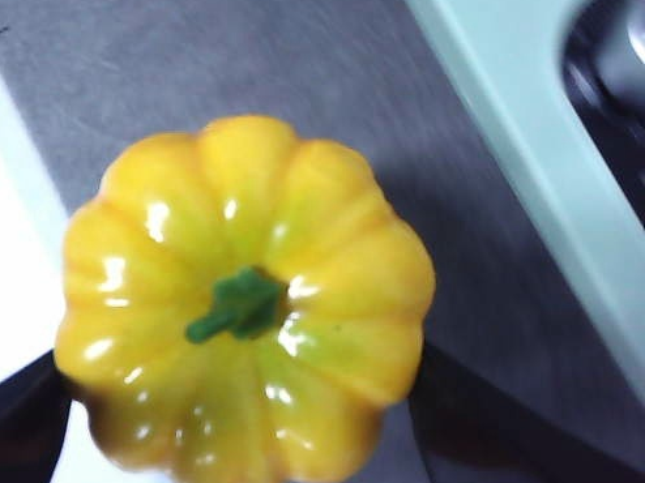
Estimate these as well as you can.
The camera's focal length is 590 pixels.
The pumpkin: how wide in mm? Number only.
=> 69
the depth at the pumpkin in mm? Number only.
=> 103
